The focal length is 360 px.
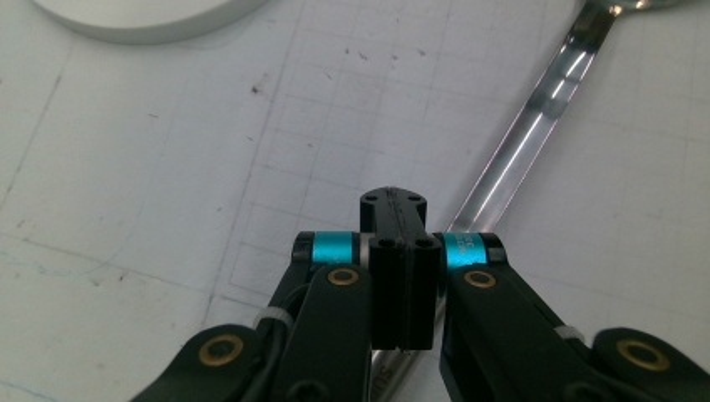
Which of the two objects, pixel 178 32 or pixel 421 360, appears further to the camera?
pixel 178 32

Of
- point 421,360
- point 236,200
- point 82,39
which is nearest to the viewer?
point 421,360

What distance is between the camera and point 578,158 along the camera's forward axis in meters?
0.169

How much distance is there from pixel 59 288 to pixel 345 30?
19.4 centimetres

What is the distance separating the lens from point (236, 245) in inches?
6.84

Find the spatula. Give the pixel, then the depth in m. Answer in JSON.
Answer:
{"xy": [518, 143], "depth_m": 0.173}

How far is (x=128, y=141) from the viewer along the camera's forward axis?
190 mm

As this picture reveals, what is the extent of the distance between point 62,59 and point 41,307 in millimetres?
136

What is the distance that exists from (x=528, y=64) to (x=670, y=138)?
73mm

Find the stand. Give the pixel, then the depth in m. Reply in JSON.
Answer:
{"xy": [143, 17], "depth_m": 0.191}

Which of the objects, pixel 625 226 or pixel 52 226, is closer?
pixel 625 226

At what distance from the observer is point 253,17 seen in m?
0.199

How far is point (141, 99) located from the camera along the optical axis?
0.195 m

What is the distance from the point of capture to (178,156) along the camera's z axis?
18.6 centimetres

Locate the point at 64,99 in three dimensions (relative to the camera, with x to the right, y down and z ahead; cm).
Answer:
(-16.1, -5.6, 19.9)

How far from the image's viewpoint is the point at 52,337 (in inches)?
6.76

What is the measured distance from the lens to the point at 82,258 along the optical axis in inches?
7.04

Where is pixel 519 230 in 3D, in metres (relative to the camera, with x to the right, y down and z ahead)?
(0.075, 0.013, 0.164)

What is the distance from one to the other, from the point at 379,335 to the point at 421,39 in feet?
0.531
